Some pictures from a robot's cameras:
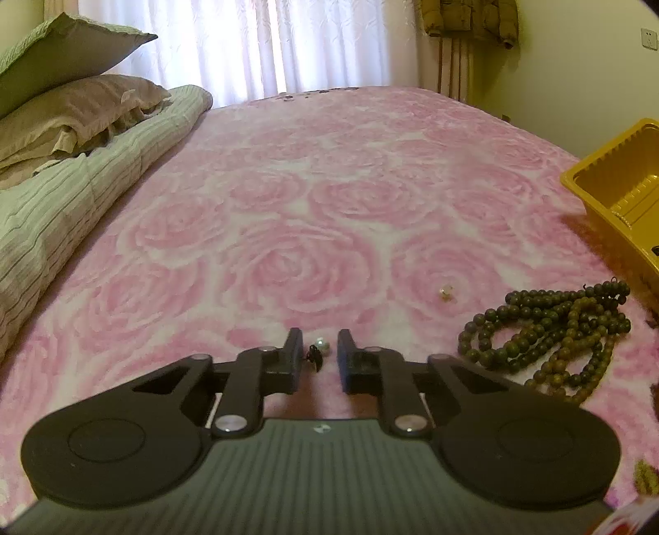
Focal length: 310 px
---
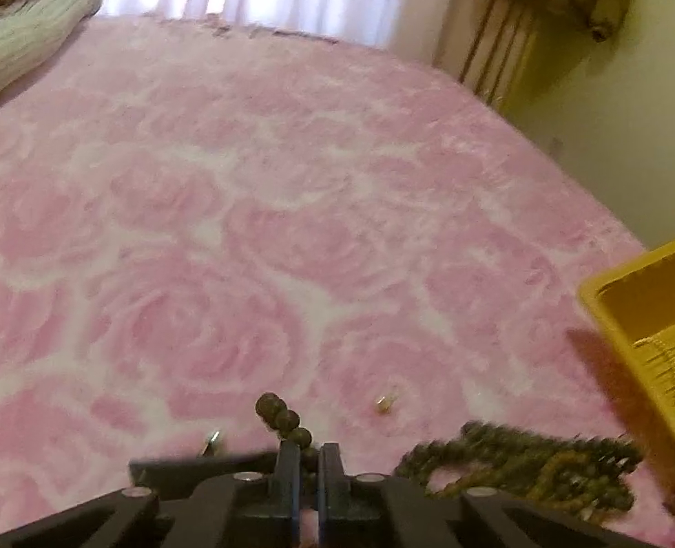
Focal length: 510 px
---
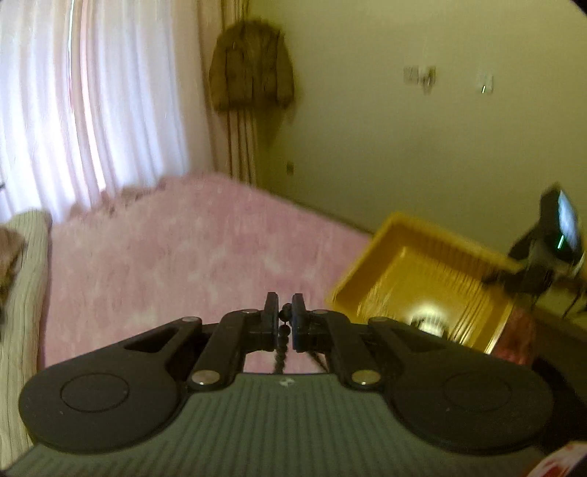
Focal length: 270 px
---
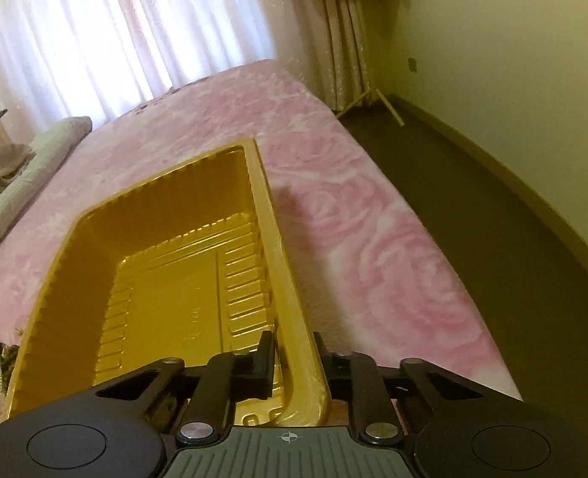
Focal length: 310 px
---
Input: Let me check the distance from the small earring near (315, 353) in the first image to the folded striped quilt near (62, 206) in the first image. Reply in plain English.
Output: The distance is about 12.3 inches.
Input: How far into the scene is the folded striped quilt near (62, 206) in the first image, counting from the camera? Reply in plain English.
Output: I'd say 9.5 inches.
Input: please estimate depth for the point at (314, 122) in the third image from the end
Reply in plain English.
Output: 25.2 inches, roughly.
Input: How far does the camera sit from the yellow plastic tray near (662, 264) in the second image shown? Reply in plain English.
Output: The camera is 13.1 inches from the yellow plastic tray near (662, 264) in the second image shown.
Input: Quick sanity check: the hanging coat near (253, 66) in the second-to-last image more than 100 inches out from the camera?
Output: No
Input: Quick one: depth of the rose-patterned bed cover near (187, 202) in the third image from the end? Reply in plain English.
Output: Maybe 14.9 inches.
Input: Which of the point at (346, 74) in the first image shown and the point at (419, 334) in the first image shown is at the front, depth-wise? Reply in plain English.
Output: It looks like the point at (419, 334) in the first image shown is nearer.
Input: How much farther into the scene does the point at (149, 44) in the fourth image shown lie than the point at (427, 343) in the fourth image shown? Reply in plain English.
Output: by 47.5 inches
